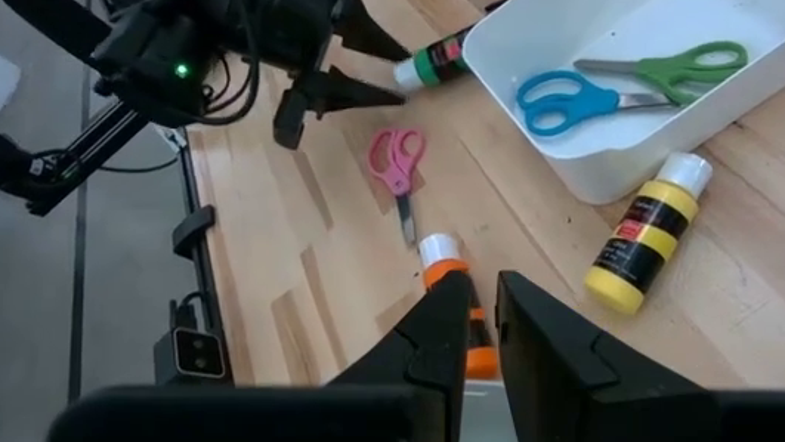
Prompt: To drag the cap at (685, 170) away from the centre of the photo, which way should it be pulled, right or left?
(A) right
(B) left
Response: (A) right

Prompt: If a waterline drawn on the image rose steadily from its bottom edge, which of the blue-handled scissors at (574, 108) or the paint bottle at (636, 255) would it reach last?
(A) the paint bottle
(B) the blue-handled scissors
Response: (B) the blue-handled scissors

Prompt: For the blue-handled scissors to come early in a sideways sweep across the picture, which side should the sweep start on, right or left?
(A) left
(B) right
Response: (B) right

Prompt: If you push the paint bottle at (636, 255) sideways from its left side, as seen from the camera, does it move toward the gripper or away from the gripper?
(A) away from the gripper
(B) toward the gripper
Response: (A) away from the gripper

